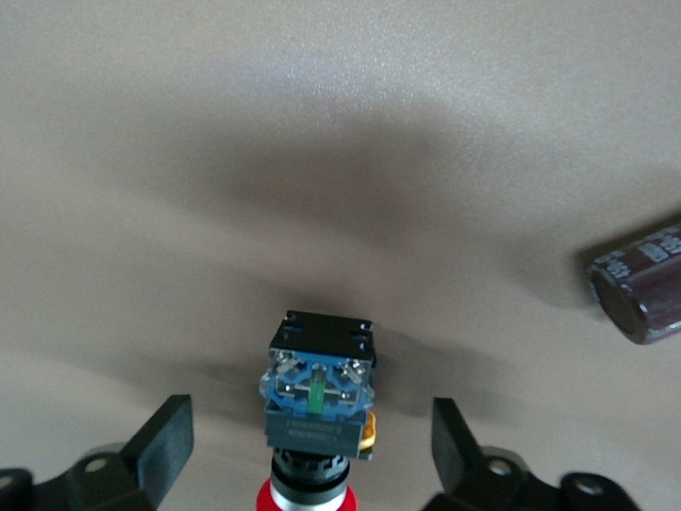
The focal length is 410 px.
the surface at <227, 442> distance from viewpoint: 17 centimeters
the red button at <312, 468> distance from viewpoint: 14 centimeters
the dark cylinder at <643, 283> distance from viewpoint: 12 centimeters
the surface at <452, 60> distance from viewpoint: 12 centimeters
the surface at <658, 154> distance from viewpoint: 13 centimeters
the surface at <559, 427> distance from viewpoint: 16 centimeters
